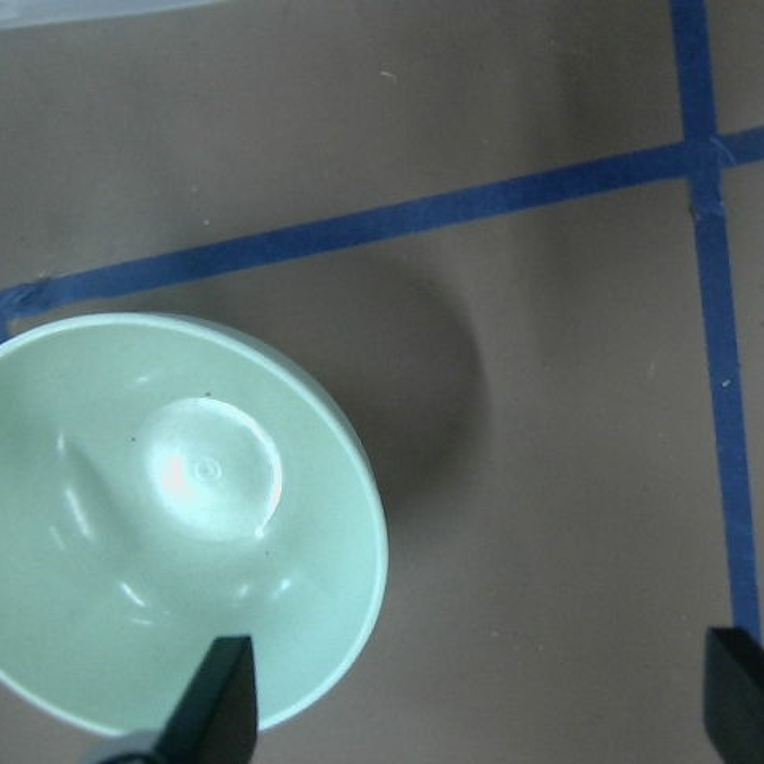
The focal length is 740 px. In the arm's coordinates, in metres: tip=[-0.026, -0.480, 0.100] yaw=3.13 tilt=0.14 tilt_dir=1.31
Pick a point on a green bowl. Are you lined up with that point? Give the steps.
Green bowl: pixel (139, 489)
Spot straight below the gripper: (466, 485)
Offset right in the image ≈ -0.113 m
Offset up in the image ≈ 0.001 m
Image right, in the arm's axes = (cos(yaw), sin(yaw)) = (cos(3.13), sin(3.13)) = (-1.000, 0.012)
Image up, in the arm's axes = (-sin(yaw), cos(yaw)) = (-0.012, -1.000)
Move = offset right * image right + offset up * image up = -0.113 * (-1.000, 0.012) + 0.001 * (-0.012, -1.000) = (0.113, -0.002) m
Target = tip + move = (-0.026, -0.480) + (0.113, -0.002) = (0.087, -0.482) m
Distance to move = sqrt(0.113^2 + (-0.002)^2) = 0.113 m
Lined up (within 0.02 m)? 0.113 >= 0.02, so no
